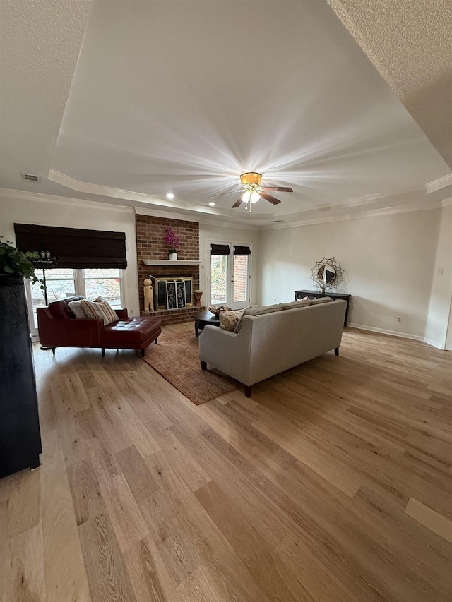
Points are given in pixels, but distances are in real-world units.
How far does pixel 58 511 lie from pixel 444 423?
3.00 m

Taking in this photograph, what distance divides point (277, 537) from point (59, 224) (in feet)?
16.3

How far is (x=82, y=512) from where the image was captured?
1318 millimetres

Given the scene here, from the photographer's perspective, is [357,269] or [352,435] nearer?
[352,435]

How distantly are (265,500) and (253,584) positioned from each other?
0.39m

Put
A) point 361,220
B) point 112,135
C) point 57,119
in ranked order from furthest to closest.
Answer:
1. point 361,220
2. point 112,135
3. point 57,119

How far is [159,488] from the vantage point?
1.47 meters

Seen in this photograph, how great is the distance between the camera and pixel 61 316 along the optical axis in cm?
323

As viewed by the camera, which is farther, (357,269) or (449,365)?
(357,269)

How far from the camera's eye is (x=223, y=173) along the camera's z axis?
322cm

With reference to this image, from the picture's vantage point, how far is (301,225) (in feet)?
19.8

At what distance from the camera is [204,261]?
6039 mm

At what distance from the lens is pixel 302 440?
1879 millimetres

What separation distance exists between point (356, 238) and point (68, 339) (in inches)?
221

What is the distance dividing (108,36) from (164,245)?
4006 millimetres

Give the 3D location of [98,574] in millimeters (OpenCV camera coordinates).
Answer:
(-572, 1225, 1054)

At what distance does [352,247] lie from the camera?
16.8 ft

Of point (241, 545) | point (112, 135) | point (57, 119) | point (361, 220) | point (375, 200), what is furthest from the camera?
point (361, 220)

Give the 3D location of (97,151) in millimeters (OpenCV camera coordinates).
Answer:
(-1423, -1662, 2609)

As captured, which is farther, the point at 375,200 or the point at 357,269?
the point at 357,269

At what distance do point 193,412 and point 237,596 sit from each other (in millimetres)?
1268

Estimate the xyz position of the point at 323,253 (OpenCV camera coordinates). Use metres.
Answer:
(2.35, -1.13, 5.64)

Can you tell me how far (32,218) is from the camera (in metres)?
3.87
